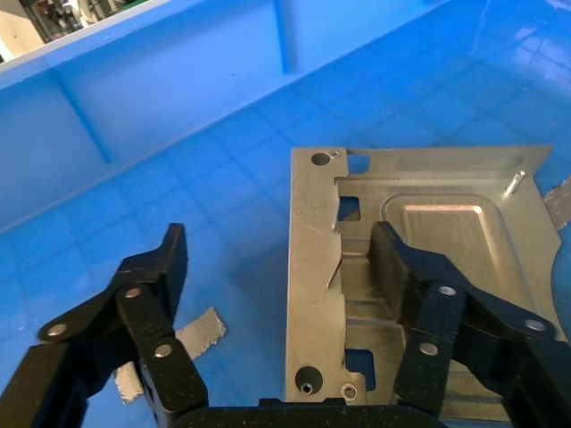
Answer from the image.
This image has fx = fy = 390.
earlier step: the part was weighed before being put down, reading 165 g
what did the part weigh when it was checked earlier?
it weighed 165 g.
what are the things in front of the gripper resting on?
they're resting on the bottom of a blue bin.
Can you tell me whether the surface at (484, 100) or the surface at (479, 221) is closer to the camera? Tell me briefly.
The closer one is the surface at (479, 221).
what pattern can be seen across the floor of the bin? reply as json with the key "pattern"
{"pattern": "grid of crossing lines"}
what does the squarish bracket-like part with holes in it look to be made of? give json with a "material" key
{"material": "metal"}
